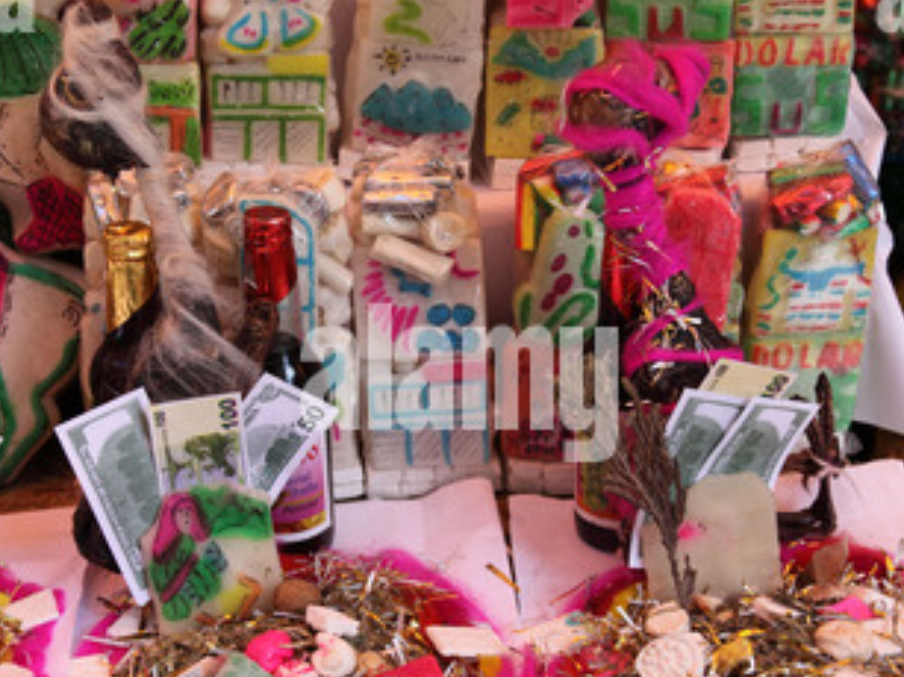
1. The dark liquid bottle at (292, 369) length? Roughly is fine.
0.2 meters
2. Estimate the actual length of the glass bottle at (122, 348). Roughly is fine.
0.2 meters
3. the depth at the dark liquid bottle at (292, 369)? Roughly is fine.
1.2 meters
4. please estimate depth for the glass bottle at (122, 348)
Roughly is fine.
1.2 meters
